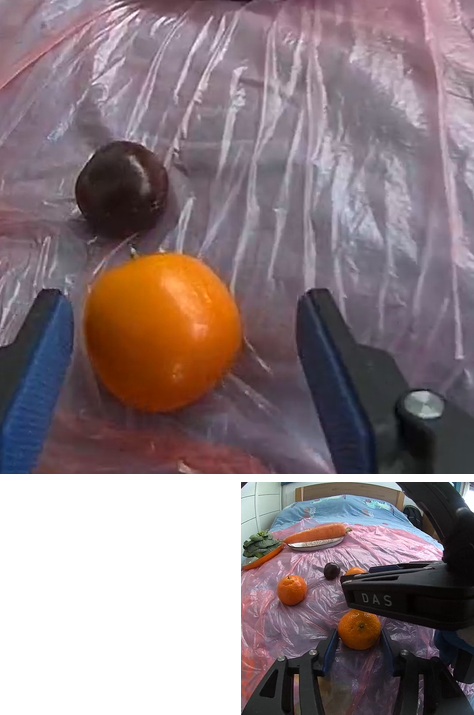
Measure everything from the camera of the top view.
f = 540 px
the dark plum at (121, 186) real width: 29 mm
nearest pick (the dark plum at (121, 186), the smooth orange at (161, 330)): the smooth orange
